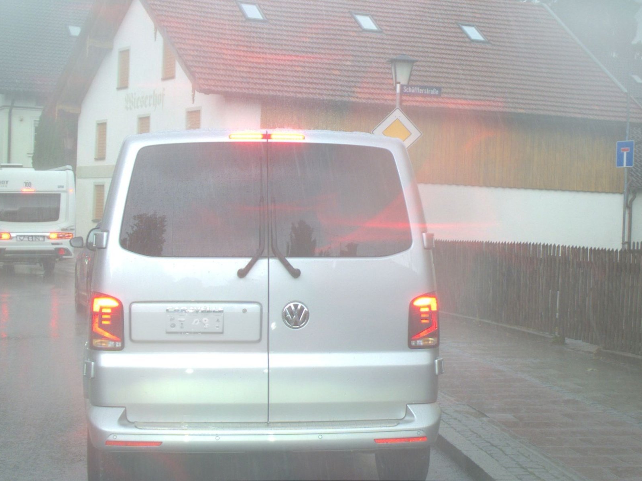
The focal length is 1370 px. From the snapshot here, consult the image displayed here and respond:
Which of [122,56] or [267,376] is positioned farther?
[122,56]

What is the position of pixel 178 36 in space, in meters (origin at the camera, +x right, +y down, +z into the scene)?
(-4.07, -5.81, 39.31)

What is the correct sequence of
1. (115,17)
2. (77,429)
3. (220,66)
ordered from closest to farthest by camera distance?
(77,429), (220,66), (115,17)

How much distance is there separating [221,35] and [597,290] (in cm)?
2698

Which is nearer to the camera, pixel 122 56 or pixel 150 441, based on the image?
pixel 150 441

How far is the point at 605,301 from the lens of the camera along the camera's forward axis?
14030 mm

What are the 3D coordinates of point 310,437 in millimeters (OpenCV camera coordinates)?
(-51, 953, 6685)

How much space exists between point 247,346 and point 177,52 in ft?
118

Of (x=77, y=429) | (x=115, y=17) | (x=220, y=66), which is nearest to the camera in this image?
(x=77, y=429)

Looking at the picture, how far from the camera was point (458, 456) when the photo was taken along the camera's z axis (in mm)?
6668

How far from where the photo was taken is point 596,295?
14.4 metres

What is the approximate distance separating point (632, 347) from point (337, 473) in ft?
24.2

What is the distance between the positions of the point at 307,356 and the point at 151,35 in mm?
38332

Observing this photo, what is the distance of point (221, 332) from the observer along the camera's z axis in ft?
21.9

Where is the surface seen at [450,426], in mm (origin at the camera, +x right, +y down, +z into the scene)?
(630, 896, 6670)

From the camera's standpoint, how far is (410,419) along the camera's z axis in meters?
6.68

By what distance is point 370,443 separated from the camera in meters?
6.67

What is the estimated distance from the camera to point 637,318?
524 inches

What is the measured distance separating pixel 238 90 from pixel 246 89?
309 millimetres

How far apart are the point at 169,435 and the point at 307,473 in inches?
27.2

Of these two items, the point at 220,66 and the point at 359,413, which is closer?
the point at 359,413

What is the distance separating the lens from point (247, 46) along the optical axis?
3998 cm

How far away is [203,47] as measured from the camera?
38.9 metres
